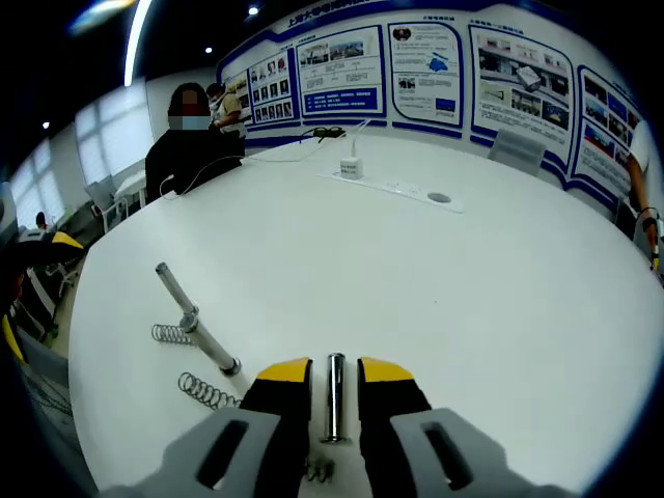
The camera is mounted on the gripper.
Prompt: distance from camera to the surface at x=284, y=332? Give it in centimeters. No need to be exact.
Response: Roughly 15 cm.

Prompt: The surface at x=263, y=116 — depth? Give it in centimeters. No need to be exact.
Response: Roughly 281 cm.

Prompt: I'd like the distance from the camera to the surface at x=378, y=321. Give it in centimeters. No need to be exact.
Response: Roughly 16 cm.

